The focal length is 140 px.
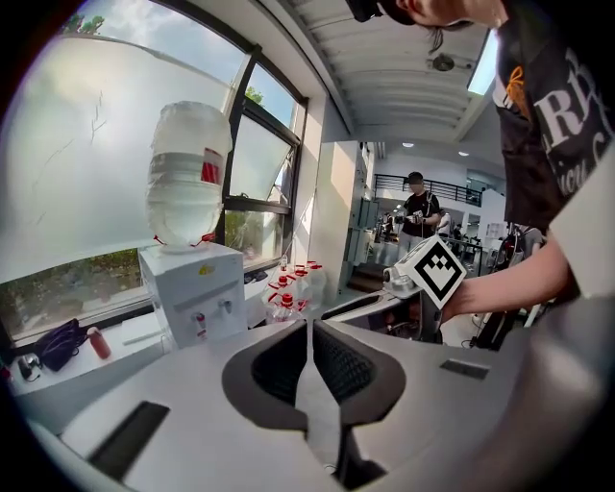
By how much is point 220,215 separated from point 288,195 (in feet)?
3.075

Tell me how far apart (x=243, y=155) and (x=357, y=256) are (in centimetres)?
168.0

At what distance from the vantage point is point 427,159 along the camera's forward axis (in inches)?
207.32

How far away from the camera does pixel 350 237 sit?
1.702 metres

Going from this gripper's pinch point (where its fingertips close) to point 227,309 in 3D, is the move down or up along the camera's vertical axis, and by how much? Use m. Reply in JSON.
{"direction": "down", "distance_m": 0.172}

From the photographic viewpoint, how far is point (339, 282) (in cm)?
163.9

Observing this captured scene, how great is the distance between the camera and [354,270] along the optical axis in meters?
2.478

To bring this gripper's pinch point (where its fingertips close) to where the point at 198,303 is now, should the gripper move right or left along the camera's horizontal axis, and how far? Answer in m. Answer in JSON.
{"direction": "left", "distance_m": 0.353}

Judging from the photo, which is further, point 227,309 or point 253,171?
point 253,171

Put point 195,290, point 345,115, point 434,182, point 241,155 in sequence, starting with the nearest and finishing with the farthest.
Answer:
1. point 195,290
2. point 241,155
3. point 345,115
4. point 434,182

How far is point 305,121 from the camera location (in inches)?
58.95

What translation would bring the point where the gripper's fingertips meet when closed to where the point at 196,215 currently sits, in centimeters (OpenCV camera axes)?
(-35.1, -15.1, 25.9)

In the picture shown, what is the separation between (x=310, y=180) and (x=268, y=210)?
0.613 meters

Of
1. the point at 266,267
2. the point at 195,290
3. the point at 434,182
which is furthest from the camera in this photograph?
the point at 434,182

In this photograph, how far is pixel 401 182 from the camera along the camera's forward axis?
6.322m

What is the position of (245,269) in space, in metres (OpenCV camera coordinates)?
(-0.633, 0.212, 1.347)

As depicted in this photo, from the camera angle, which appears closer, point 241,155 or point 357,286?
point 241,155

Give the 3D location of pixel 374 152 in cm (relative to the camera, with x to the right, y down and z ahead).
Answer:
(314.5, -471.2, 605.3)

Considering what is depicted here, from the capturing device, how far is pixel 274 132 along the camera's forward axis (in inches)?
49.07

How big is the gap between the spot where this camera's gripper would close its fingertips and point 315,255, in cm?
159.3

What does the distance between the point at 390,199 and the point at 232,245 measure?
7.684m

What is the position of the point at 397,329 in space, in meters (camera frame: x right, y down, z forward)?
(0.114, 0.107, 0.160)

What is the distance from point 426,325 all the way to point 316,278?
140.7 centimetres

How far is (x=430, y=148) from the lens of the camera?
4.950 meters

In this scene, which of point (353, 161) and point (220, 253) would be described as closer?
point (220, 253)

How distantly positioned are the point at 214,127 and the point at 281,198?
1.433m

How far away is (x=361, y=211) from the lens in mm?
2158
